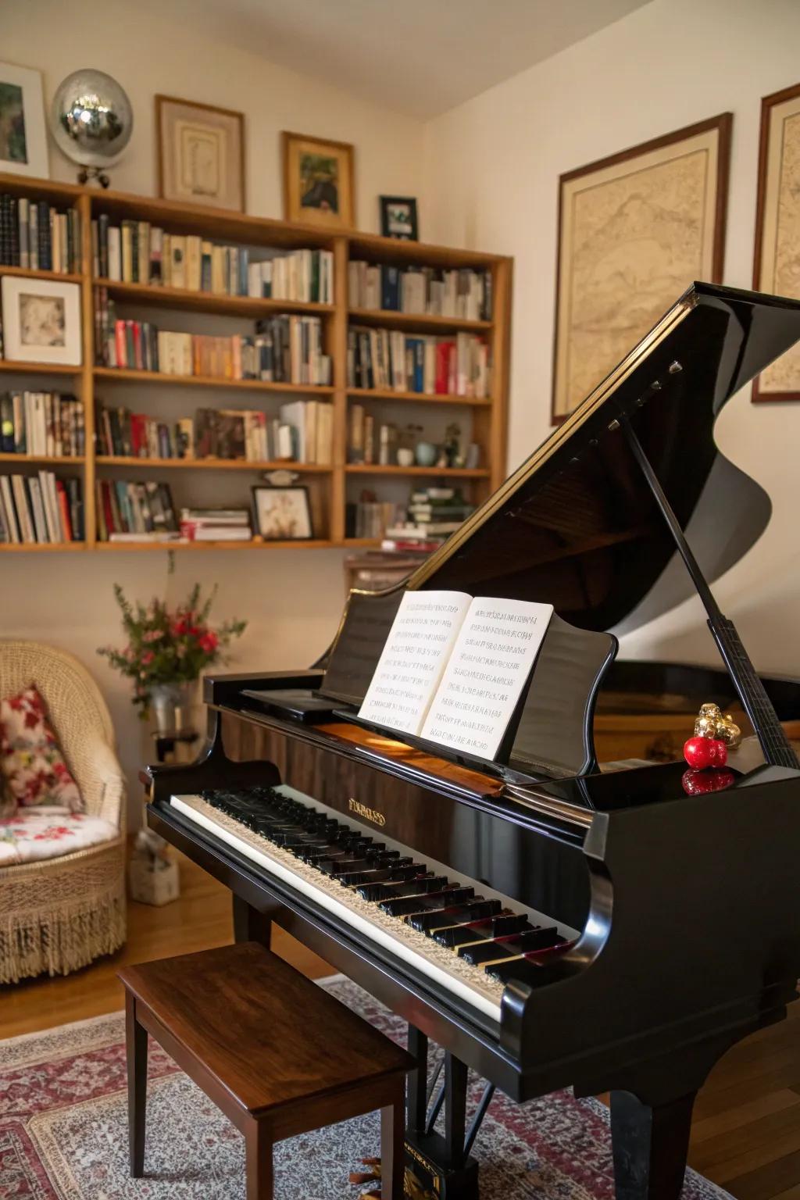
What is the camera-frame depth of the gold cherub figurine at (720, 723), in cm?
174.2
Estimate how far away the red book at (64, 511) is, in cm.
358.6
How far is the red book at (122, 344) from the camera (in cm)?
363.7
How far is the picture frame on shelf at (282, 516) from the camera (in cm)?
405.1
